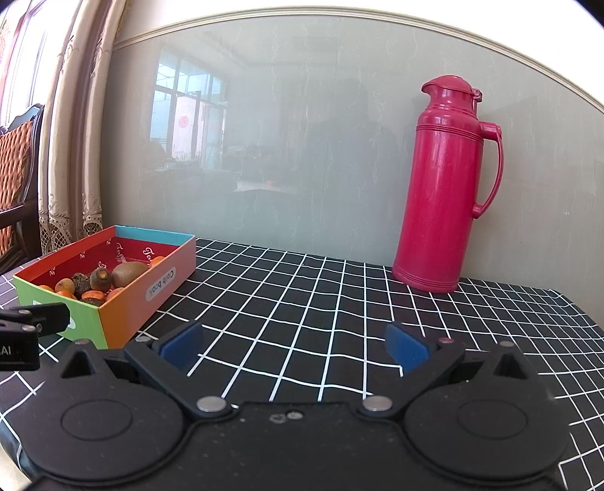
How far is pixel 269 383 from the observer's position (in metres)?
0.231

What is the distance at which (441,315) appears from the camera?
0.373 meters

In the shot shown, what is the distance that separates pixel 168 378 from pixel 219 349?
0.715 ft

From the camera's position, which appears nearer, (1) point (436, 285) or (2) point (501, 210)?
(1) point (436, 285)

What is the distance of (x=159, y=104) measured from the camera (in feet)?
1.860

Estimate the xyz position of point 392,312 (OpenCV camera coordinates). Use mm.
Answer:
(136, 78, 376)

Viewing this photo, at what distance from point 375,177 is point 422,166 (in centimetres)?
11.8

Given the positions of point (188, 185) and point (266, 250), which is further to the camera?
point (188, 185)

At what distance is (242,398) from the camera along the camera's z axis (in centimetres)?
20.9

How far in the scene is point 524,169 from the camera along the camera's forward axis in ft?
1.463

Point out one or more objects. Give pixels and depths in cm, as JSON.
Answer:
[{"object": "tall red thermos", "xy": [447, 185], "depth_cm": 40.0}, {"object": "kiwi", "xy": [128, 273], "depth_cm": 30.3}]

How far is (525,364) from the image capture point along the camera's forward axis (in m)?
0.060

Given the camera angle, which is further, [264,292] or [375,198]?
[375,198]

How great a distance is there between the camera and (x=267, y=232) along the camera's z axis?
0.605 m

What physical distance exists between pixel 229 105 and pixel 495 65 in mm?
612

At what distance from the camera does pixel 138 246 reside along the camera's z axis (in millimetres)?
429

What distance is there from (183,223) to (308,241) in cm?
30.6

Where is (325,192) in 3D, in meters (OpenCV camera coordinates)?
(0.060, -0.129, 0.558)
